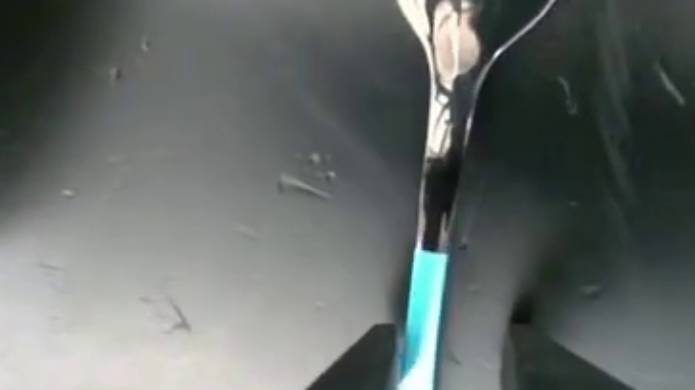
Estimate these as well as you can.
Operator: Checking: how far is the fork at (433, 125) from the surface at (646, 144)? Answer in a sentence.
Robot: Measured in 3D, the distance from the fork at (433, 125) to the surface at (646, 144) is 3.0 centimetres.
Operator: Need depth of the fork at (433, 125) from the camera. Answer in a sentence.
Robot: From the lens, the fork at (433, 125) is about 9.1 centimetres away.
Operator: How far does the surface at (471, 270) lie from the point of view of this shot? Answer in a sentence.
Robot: The surface at (471, 270) lies at roughly 9.8 centimetres from the camera.
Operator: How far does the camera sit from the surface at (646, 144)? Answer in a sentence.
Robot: The scene depth at the surface at (646, 144) is 8.4 centimetres.
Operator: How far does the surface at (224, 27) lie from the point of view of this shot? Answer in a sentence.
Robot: The depth of the surface at (224, 27) is 9.6 centimetres.
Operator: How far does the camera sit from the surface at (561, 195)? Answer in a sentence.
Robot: The depth of the surface at (561, 195) is 9.0 centimetres.
